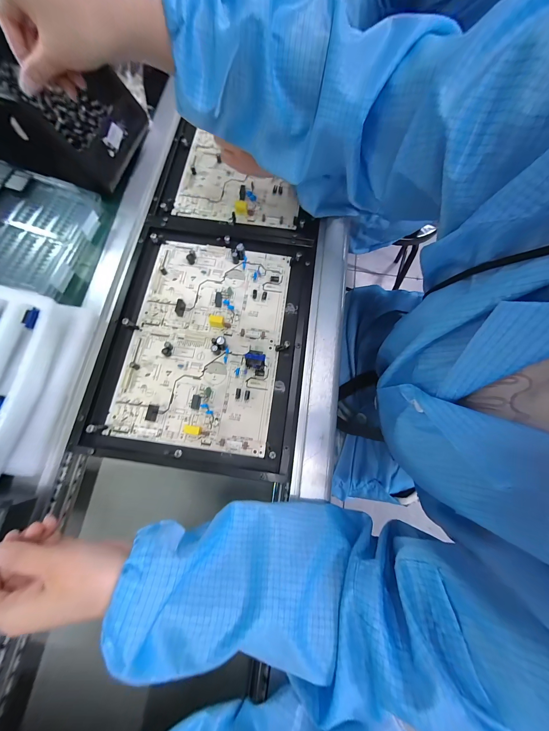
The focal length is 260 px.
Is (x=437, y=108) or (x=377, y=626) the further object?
(x=377, y=626)

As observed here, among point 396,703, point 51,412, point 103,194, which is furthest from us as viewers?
point 103,194

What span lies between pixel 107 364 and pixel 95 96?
16.09 inches

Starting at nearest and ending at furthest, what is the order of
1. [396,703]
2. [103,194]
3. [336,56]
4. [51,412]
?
1. [396,703]
2. [336,56]
3. [51,412]
4. [103,194]

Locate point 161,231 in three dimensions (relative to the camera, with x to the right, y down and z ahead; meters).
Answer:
(-0.172, -0.204, 0.383)

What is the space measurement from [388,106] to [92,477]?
0.573 meters

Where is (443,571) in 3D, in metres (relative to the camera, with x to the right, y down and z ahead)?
(0.126, 0.154, 0.195)

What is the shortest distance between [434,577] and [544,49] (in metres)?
0.350

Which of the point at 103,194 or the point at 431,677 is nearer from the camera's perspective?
the point at 431,677

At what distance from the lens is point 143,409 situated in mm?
322

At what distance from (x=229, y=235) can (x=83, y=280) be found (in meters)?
0.222

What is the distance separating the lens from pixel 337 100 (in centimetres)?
21.6

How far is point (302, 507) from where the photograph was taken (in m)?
0.270

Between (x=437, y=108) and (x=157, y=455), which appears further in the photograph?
(x=157, y=455)

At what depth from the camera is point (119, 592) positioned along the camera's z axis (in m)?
0.178

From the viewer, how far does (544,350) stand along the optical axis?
6.19 inches

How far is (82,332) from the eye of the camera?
1.069ft

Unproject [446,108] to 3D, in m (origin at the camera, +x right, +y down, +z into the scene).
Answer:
(0.117, -0.175, 0.172)

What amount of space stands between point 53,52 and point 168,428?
1.289ft

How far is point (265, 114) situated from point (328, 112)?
75 mm

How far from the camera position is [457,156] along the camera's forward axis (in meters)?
0.183

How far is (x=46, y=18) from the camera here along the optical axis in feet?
0.717

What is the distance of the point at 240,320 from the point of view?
0.359 meters
